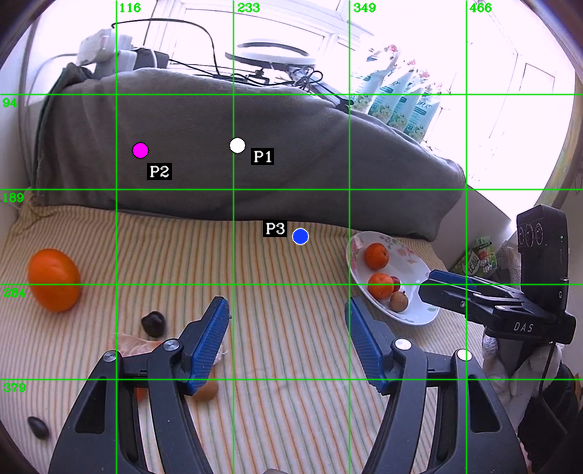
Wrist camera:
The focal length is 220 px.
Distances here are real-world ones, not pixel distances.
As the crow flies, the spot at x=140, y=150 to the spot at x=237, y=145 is 11.8 cm.
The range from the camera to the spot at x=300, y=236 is 33.3 cm.
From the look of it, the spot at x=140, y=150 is 20.4 cm from the camera.
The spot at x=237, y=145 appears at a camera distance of 23.3 cm.
